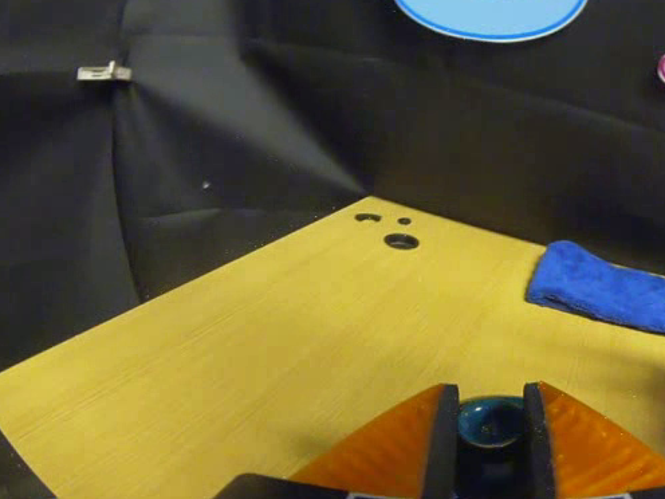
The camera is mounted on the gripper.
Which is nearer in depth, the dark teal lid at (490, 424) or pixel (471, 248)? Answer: The dark teal lid at (490, 424)
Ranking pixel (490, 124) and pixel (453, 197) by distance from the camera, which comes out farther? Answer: Pixel (453, 197)
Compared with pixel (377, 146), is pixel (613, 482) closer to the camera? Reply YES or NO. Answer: YES
